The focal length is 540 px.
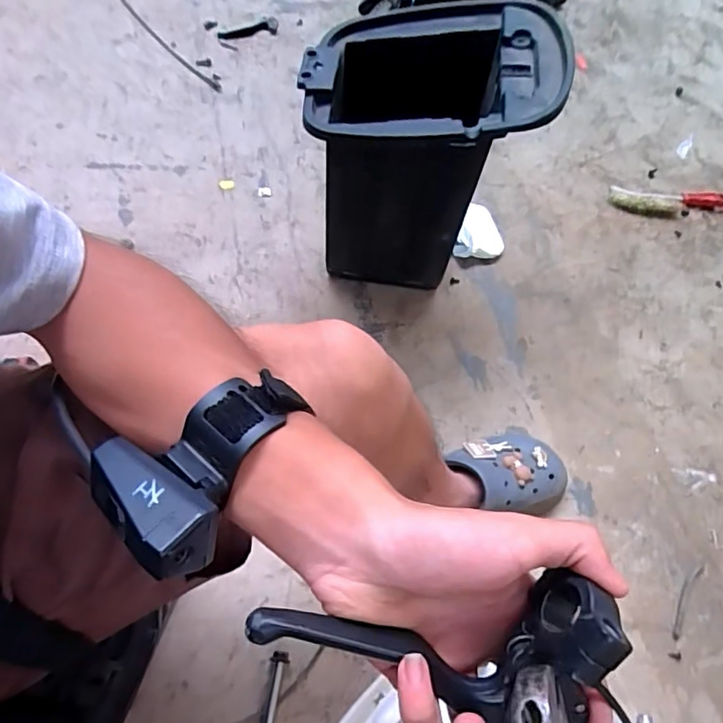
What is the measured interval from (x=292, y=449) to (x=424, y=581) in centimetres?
8.3

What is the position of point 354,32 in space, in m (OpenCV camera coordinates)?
(-0.009, -0.418, 0.707)

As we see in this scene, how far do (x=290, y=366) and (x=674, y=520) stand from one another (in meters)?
0.66

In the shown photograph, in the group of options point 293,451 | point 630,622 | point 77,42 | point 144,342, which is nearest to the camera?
point 293,451

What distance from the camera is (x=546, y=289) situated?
35.79 inches

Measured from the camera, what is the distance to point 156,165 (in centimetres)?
98.4

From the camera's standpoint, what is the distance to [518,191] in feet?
3.36

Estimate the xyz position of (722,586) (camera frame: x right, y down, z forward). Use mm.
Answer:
(472, 294, 685)

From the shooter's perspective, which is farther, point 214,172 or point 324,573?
point 214,172

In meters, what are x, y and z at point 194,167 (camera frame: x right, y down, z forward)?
(-0.300, -0.346, 0.989)

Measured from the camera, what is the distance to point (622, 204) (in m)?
1.01

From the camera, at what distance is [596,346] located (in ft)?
2.80

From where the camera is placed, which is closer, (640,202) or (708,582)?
(708,582)

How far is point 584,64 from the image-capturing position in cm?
117.8

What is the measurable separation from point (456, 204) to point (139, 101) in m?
0.70

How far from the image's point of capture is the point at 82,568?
0.36 metres

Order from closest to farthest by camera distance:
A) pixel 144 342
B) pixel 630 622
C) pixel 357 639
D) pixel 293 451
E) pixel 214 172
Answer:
pixel 357 639, pixel 293 451, pixel 144 342, pixel 630 622, pixel 214 172

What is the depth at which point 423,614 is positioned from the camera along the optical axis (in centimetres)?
23.9

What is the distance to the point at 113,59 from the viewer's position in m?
1.10

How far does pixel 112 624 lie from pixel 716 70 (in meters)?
1.54

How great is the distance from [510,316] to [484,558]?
0.71 m

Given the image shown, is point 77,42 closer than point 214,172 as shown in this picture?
No

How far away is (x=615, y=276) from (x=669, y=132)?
412 mm
